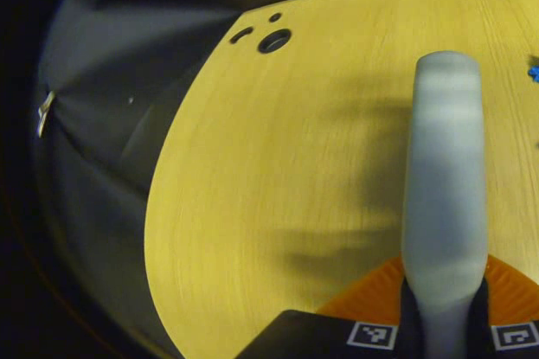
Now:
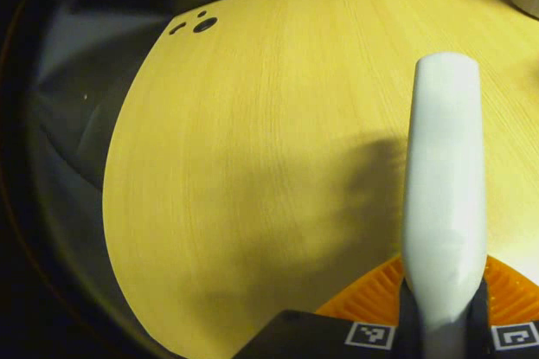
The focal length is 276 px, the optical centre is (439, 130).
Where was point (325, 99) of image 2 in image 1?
hidden
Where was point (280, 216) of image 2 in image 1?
hidden
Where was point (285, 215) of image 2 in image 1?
hidden
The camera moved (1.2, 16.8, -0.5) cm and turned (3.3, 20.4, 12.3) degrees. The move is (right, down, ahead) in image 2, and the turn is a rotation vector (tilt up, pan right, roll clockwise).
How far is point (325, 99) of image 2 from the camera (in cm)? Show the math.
Same point in image 1: hidden, so can't triangulate
Depth ~ 27.6 cm
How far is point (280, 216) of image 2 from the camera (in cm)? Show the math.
Same point in image 1: hidden, so can't triangulate
Depth ~ 19.4 cm
